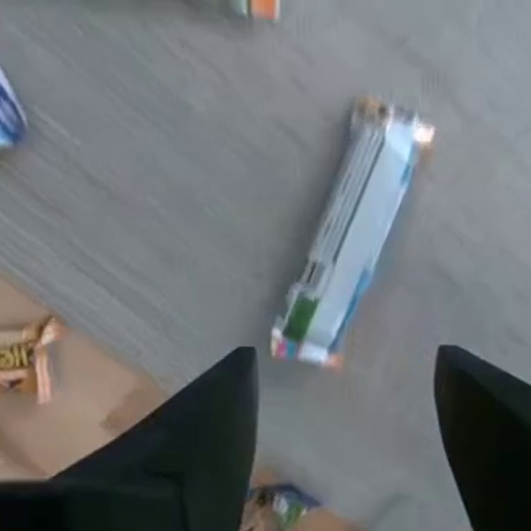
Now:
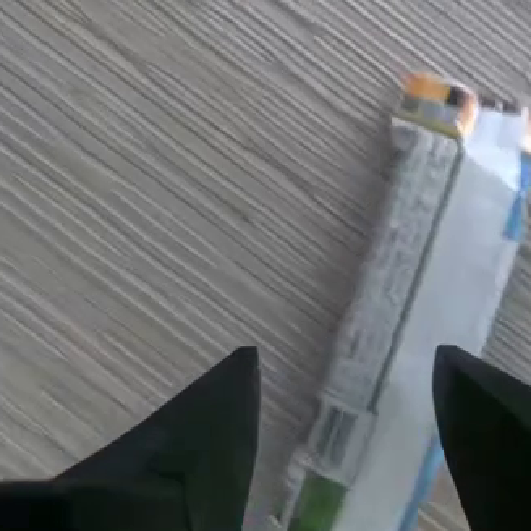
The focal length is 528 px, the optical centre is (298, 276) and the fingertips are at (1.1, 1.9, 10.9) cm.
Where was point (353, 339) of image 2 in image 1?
[326, 228]
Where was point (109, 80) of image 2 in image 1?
[202, 81]
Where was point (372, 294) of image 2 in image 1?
[337, 206]
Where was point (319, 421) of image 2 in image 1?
[307, 268]
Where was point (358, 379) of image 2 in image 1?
[328, 247]
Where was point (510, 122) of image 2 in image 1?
[408, 127]
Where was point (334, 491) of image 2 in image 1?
[312, 304]
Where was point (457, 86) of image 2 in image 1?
[383, 106]
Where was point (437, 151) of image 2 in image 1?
[373, 138]
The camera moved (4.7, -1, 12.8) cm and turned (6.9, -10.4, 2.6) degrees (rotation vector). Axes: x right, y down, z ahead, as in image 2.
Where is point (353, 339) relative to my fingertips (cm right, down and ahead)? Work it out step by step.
Match in image 1: (326, 228)
Lens distortion: small
With the camera's turn undone = (326, 228) rotated by (-6.9, 10.4, -2.6) degrees = (423, 288)
Shift in x = 423 − 353 = 70 px
Pixels from centre = 423 − 298 = 125 px
Depth = (focal length × move right − pixels from centre × move ahead) ÷ shift = (528 × 4.7 − 125 × 12.8) ÷ 70 = (2481.6 − 1600) ÷ 70 = 881.6 ÷ 70 = 12.6 cm
Right of the camera = (x − centre x) × depth ÷ focal length = (353 − 298) × 12.6 ÷ 528 = 1.3 cm
Down from the camera = (y − centre y) × depth ÷ focal length = (339 − 276) × 12.6 ÷ 528 = 1.5 cm
From the fingertips = (right, down, depth) − fingertips = (1.3, 1.5, 12.6) − (1.1, 1.9, 10.9) = (0.2, -0.4, 1.7) cm
Would the fingertips close on that exact spot? no
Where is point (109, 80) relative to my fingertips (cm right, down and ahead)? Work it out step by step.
Match in image 1: (202, 81)
Lens distortion: small
With the camera's turn undone = (202, 81) rotated by (-6.9, 10.4, -2.6) degrees = (294, 155)
Shift in x = 294 − 109 = 185 px
Pixels from centre = 294 − 298 = -4 px
Depth = (focal length × move right − pixels from centre × move ahead) ÷ shift = (528 × 4.7 − (-4) × 12.8) ÷ 185 = (2481.6 − (-51.2)) ÷ 185 = 2532.8 ÷ 185 = 13.7 cm
Right of the camera = (x − centre x) × depth ÷ focal length = (109 − 298) × 13.7 ÷ 528 = -4.9 cm
Down from the camera = (y − centre y) × depth ÷ focal length = (80 − 276) × 13.7 ÷ 528 = -5.1 cm
From the fingertips = (right, down, depth) − fingertips = (-4.9, -5.1, 13.7) − (1.1, 1.9, 10.9) = (-6.0, -7.0, 2.8) cm
Would the fingertips close on that exact spot? no
